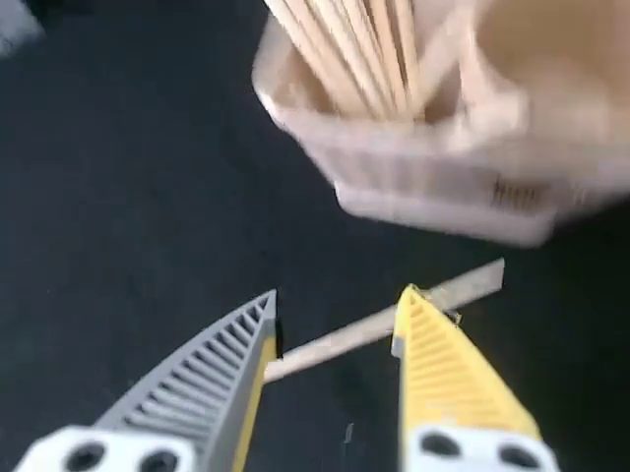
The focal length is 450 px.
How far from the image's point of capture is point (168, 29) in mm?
374

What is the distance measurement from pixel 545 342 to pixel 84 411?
1.074 ft

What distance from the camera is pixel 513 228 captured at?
26.9 centimetres

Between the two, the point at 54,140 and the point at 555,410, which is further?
the point at 54,140

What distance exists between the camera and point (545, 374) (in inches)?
10.52

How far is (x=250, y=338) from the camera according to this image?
109 millimetres

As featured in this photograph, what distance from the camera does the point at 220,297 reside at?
0.33 metres

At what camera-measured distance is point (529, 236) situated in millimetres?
276

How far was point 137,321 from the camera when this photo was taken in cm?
33.9

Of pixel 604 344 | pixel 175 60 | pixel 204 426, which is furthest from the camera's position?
pixel 175 60

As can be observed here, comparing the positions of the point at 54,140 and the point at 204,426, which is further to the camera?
the point at 54,140

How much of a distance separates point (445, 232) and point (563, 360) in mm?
101

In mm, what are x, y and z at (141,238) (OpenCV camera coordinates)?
(-127, 6, 348)

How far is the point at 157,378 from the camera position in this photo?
0.305 ft

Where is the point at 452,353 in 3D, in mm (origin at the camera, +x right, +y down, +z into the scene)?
(34, 28, 102)

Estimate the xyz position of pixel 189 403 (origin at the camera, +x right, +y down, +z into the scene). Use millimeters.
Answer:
(-22, 34, 87)

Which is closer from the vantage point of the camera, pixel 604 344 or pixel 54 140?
pixel 604 344

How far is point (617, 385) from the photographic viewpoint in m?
0.26

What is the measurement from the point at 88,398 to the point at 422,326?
317 mm

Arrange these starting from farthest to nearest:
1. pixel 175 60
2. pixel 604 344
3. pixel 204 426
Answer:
pixel 175 60, pixel 604 344, pixel 204 426

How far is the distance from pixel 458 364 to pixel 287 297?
0.22 meters

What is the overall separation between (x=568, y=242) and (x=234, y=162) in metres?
0.23

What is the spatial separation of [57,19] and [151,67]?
11.7 centimetres
